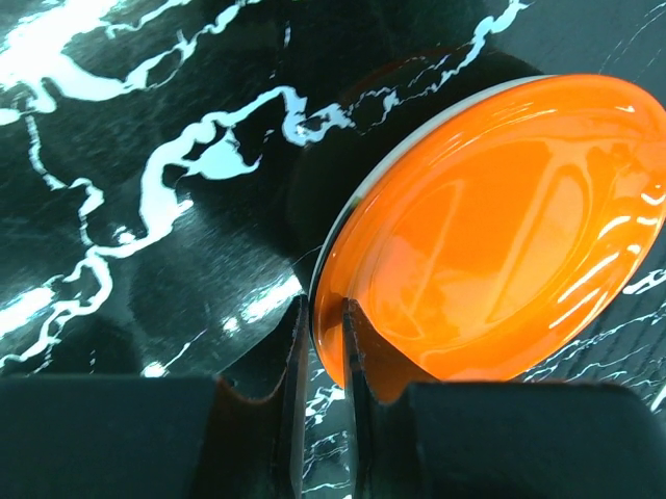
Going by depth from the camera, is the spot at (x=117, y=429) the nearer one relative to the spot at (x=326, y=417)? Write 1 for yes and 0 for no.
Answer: 1
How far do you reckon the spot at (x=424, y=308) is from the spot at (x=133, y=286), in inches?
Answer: About 4.5 inches, straight-line.
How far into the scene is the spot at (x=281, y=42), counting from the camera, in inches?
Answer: Looks like 4.7 inches.
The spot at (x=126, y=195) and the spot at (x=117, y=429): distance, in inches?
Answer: Best guess: 4.7 inches.
